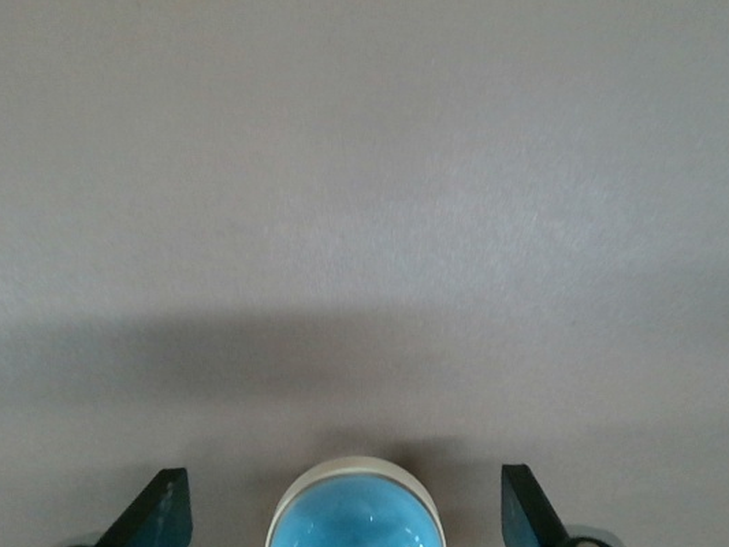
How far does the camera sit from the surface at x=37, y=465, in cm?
19.3 cm.

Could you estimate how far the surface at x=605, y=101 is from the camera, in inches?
7.7 in.

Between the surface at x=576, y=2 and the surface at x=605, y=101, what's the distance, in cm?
3.9 cm.

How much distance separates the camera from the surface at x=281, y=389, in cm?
19.3 cm.

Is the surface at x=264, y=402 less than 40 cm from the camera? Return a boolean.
True

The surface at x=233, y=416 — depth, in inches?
7.6 in.

